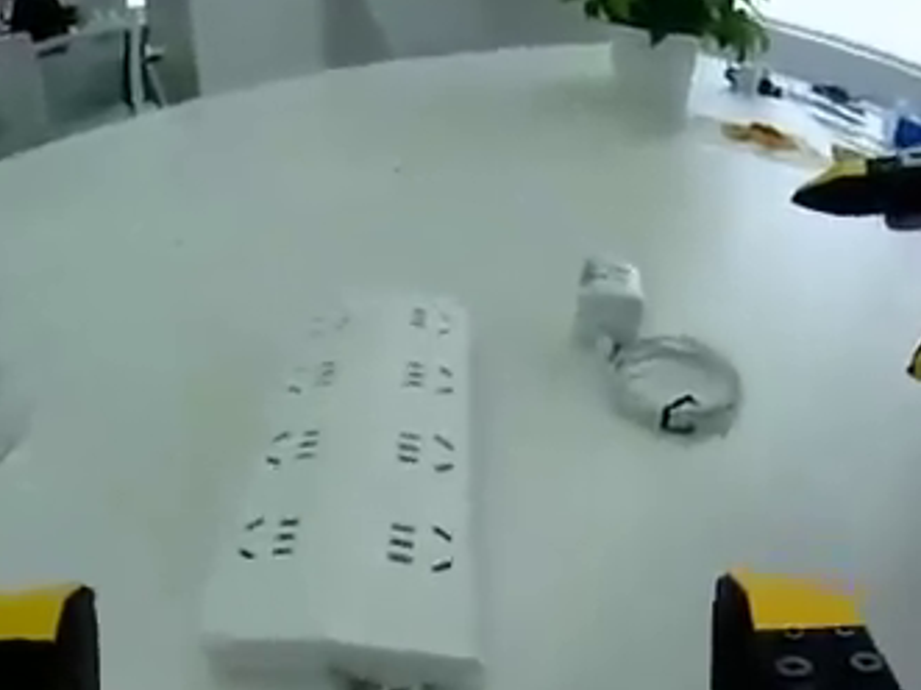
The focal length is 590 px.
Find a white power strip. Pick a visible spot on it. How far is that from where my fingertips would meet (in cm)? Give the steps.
Where the fingertips would meet: pixel (378, 544), depth ≈ 12.4 cm
White power strip: pixel (343, 574), depth ≈ 17.8 cm
Forward = object depth − fingertip depth = 17.8 − 12.4 = 5.4 cm
Right of the fingertips ≈ -1.2 cm
Down from the fingertips ≈ 3.3 cm
Straight-line distance = √(forward² + right² + down²) = √(5.4² + (-1.2)² + 3.3²) = 6.4 cm
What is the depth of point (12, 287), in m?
0.421
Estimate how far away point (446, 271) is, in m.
0.409
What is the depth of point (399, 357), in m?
0.277
